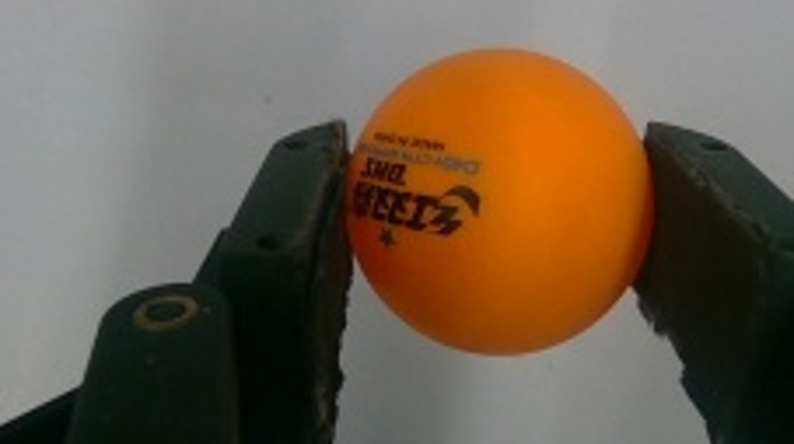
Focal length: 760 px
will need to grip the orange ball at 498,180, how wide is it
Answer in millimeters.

About 34 mm.

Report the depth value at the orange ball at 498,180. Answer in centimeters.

About 7.5 cm.

